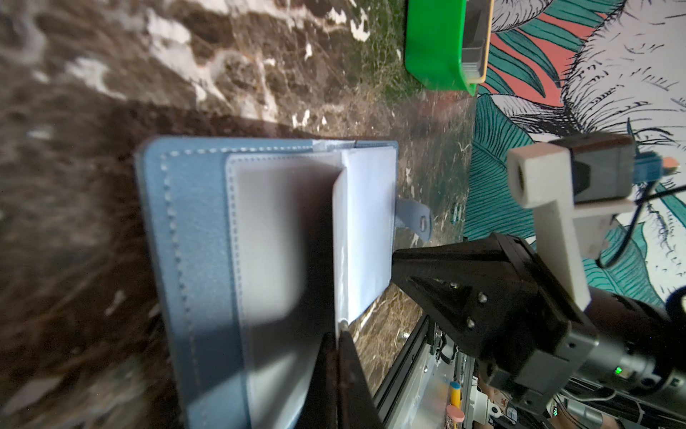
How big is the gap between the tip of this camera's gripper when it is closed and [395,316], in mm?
154

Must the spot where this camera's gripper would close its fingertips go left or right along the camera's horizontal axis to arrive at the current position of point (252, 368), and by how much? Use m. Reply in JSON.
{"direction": "left", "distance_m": 0.027}

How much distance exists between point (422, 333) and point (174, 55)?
1.203 ft

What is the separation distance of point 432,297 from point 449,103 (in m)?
0.26

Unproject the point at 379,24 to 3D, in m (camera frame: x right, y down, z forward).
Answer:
(0.027, -0.105, 0.147)

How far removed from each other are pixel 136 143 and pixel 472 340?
20.3 cm

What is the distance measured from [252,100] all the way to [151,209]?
1.79 inches

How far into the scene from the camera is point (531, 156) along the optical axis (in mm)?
128

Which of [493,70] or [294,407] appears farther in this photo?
[493,70]

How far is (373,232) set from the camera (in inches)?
5.87

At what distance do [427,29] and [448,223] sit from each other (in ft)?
1.04

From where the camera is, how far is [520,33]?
1.864 ft

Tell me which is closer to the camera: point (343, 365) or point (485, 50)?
point (343, 365)

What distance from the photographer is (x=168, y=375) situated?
0.07 metres

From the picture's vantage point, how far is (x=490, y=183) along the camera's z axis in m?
0.63

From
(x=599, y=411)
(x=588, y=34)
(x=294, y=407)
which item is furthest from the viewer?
(x=599, y=411)

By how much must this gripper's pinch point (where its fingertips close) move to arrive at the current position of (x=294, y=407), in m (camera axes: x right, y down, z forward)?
(-0.016, 0.028, 0.007)

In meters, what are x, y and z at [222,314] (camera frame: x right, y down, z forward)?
(-0.032, 0.029, 0.068)

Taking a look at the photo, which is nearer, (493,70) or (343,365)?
(343,365)

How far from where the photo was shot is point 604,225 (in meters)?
0.14

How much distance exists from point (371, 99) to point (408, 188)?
10.1 cm

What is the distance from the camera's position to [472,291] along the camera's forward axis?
0.550 ft

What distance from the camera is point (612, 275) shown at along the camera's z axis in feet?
1.71

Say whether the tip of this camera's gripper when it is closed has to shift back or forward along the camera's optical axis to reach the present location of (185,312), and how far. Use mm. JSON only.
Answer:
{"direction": "back", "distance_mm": 33}

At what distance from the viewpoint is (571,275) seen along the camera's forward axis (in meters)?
0.14

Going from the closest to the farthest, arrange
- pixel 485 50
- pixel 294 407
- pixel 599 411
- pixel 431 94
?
pixel 294 407
pixel 485 50
pixel 431 94
pixel 599 411

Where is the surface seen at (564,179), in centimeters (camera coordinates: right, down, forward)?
(11.9, -1.3, 12.5)
